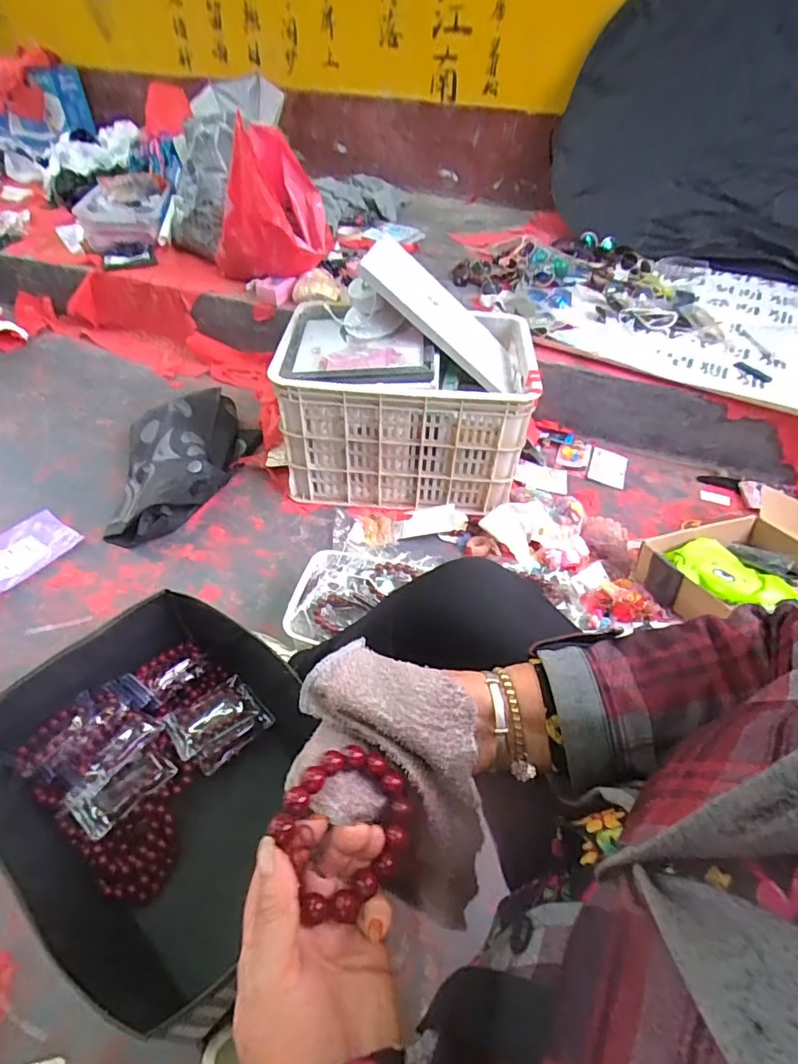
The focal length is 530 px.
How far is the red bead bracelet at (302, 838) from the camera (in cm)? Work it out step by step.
Endpoints: (349, 745), (348, 924)
Real span ≈ 10.2 cm
Span in the image = sqrt((349 - 348)^2 + (924 - 745)^2) = 179 px
Distance from the camera = focal length * real span / span in the image = 530 * 10.2 / 179 = 30.2 cm
